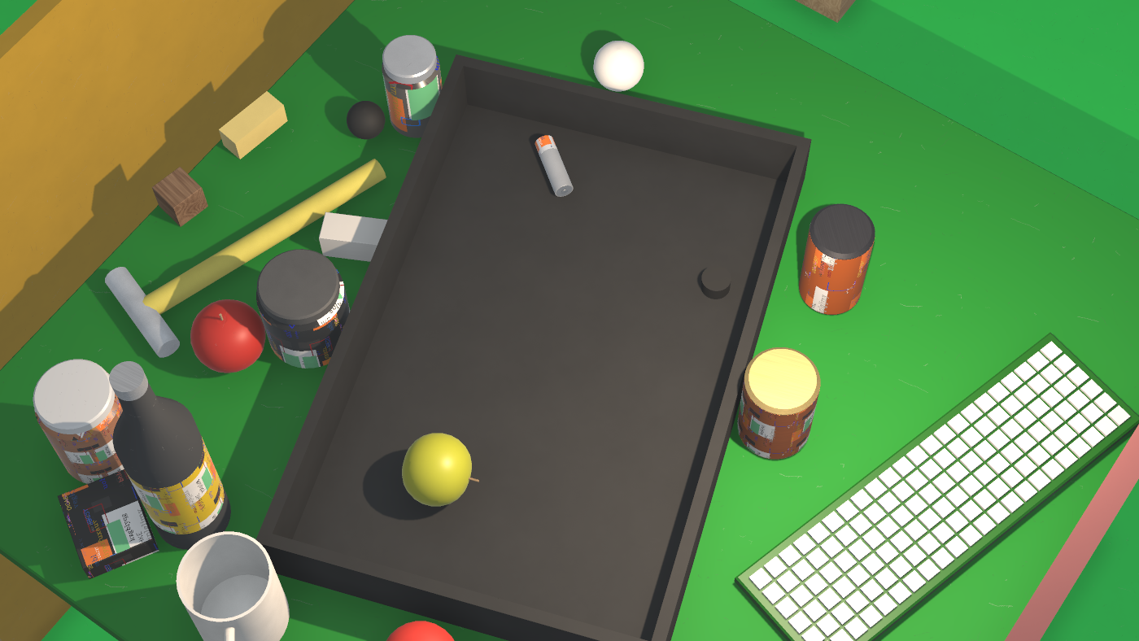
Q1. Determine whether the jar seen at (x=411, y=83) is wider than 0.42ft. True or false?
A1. false

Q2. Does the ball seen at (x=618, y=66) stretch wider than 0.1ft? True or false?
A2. true

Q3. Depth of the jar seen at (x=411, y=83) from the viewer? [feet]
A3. 6.5ft

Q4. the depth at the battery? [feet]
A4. 6.7ft

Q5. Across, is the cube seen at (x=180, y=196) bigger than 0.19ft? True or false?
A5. false

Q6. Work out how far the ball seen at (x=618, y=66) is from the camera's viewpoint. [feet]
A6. 6.8ft

